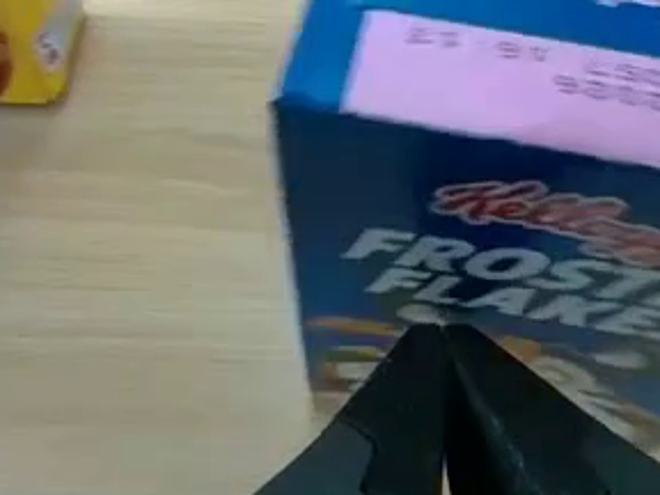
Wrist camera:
Question: How far back from the lens is the spot at (656, 85)?
A. 4.3 cm
B. 7.0 cm
C. 2.6 cm
Answer: B

Question: Of the spot at (285, 269) and the spot at (283, 159), is the latter farther from the camera?
A. Yes
B. No
Answer: B

Question: I need to know which of the spot at (562, 241) and the spot at (58, 347) is farther from the camera.
A. the spot at (562, 241)
B. the spot at (58, 347)
Answer: B

Question: Could you tell me how far apart the spot at (656, 85) and the spot at (645, 166) really are? In centimeters, please.
Answer: 0.9 cm

Question: Would you say the spot at (127, 438) sits under 9 cm away from the camera?
A. Yes
B. No
Answer: B

Question: Compute the depth of the spot at (645, 166) in camera coordinates.
A. 13.4 cm
B. 6.7 cm
C. 27.1 cm
Answer: B

